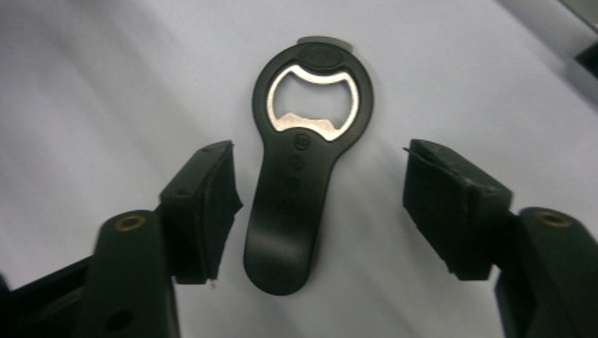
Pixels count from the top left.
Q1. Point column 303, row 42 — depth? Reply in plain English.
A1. The distance from the camera to point column 303, row 42 is 12.0 cm.

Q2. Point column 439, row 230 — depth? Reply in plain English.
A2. The distance from the camera to point column 439, row 230 is 8.1 cm.

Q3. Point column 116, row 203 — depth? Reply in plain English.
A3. The distance from the camera to point column 116, row 203 is 13.6 cm.

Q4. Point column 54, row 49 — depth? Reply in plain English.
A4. The distance from the camera to point column 54, row 49 is 14.5 cm.

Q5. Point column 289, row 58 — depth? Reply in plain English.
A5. The distance from the camera to point column 289, row 58 is 12.0 cm.

